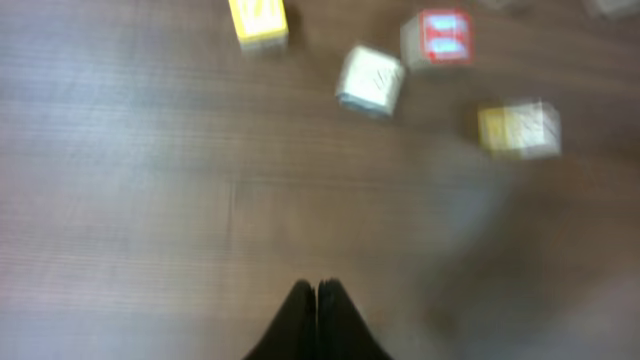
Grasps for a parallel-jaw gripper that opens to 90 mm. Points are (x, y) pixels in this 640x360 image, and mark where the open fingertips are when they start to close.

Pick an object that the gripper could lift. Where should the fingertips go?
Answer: [[504, 163], [506, 95]]

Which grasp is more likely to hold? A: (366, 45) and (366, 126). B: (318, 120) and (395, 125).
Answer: A

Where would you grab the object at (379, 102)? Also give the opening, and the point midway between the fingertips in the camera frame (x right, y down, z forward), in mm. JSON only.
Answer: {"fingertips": [[323, 74], [397, 97]], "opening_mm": 55, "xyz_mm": [28, -66, 228]}

